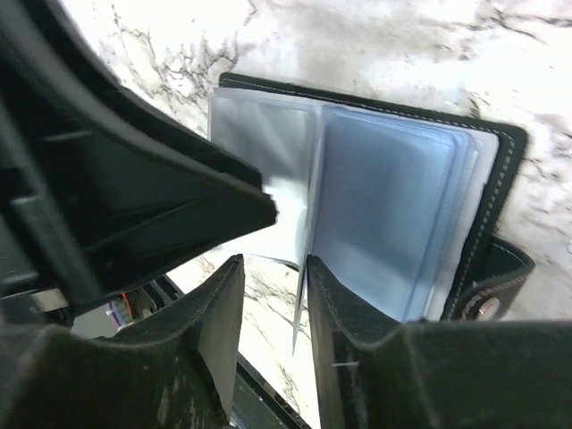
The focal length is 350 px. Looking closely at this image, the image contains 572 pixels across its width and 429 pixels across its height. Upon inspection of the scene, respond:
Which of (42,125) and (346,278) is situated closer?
(42,125)

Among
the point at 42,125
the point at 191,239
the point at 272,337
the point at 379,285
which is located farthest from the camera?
the point at 272,337

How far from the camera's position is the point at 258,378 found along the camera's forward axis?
0.29 meters

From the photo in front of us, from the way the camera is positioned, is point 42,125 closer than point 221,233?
Yes

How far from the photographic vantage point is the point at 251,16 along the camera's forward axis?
18.1 centimetres

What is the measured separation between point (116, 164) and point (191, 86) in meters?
0.13

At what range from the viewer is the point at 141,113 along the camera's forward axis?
15.0 cm

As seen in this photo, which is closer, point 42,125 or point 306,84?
point 42,125

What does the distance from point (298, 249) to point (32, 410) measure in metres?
0.18

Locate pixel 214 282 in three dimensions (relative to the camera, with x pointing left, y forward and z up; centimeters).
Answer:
(2.3, 10.8, -2.0)

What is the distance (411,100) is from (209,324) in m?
0.12

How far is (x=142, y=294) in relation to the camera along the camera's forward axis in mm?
395

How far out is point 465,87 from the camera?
126 millimetres

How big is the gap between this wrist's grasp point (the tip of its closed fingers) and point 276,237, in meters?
0.06

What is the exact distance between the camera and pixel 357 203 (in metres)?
0.16

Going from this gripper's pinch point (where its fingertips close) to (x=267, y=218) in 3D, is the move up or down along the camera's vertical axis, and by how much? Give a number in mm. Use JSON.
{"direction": "up", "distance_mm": 19}

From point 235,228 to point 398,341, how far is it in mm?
123

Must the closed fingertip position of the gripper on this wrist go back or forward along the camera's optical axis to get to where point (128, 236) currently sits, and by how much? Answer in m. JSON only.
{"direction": "back", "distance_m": 0.019}

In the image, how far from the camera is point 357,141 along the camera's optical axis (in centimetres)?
15.2

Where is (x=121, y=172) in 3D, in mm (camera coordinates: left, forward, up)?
(58, 120, 15)

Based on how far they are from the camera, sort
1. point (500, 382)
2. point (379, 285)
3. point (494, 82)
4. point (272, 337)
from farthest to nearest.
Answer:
point (272, 337), point (379, 285), point (494, 82), point (500, 382)

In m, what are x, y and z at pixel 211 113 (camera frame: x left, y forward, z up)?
(0.042, 0.192, 0.057)

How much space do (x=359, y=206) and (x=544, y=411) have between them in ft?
0.44

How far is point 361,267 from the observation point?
6.69 inches

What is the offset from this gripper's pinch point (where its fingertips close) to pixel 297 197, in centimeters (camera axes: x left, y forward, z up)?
(-1.0, 3.9, 3.0)

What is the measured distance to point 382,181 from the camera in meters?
0.15
